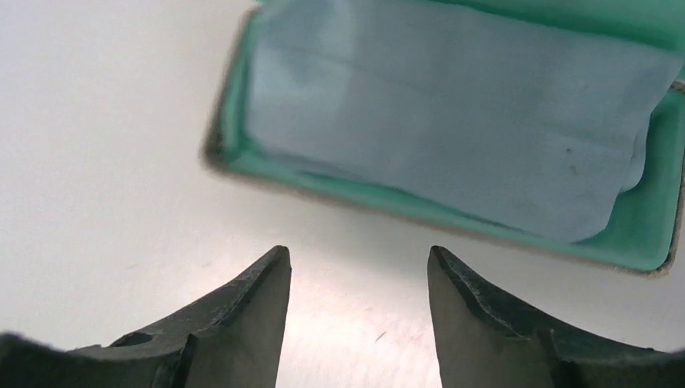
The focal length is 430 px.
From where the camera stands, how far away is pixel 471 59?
0.159 m

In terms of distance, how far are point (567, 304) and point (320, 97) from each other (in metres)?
0.130

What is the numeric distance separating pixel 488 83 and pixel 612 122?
4.6cm

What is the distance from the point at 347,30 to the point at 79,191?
0.144 metres

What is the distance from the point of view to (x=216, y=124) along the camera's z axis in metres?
0.187

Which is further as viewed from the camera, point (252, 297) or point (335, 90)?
point (335, 90)

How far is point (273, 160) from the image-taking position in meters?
0.182

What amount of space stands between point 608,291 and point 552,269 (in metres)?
0.023

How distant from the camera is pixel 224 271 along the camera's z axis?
195mm

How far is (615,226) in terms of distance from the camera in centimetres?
15.6

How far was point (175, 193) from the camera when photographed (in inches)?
7.69

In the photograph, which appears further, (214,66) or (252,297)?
(214,66)

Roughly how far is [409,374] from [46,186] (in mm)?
189

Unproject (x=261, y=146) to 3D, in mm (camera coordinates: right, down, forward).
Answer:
(-33, -20, 182)

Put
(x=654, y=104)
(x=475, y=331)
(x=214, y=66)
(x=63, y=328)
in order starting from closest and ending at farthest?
1. (x=475, y=331)
2. (x=654, y=104)
3. (x=214, y=66)
4. (x=63, y=328)

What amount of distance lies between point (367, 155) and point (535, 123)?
65 mm

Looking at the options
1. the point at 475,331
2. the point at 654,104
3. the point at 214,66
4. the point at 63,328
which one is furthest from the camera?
the point at 63,328

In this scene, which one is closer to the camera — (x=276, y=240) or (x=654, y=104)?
(x=654, y=104)

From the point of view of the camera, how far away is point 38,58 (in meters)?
0.201

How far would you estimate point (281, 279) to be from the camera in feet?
0.428

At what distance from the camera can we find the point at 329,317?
0.616ft

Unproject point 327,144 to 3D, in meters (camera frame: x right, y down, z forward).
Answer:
(-0.006, -0.020, 0.177)

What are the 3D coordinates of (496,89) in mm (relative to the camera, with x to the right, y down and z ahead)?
(57, -39, 158)
